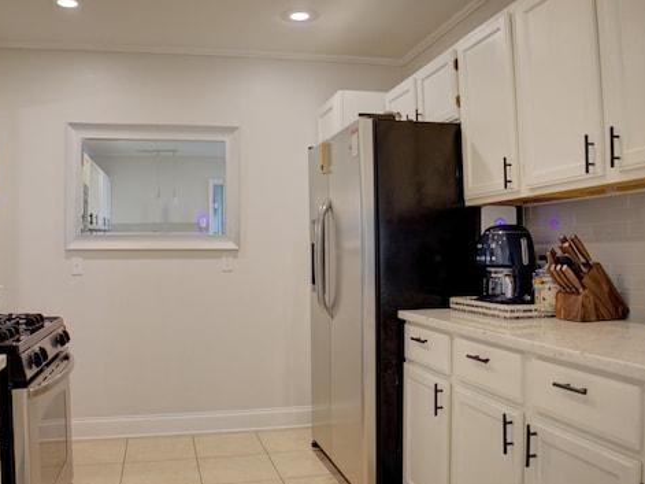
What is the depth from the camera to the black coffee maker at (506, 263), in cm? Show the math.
Edges: (506, 224), (506, 303)
Actual size parallel to the image plane ~ 34.1 cm
Size in pixels = 303 - 224 = 79 px
Focal length ~ 520 px
Distance from the camera = focal length * actual size / size in pixels = 520 * 34.1 / 79 = 224.5 cm
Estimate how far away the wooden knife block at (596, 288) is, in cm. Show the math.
Edges: (555, 307), (628, 307)
Actual size parallel to the image plane ~ 27.3 cm
Size in pixels = 628 - 555 = 73 px
Distance from the camera = focal length * actual size / size in pixels = 520 * 27.3 / 73 = 194.5 cm
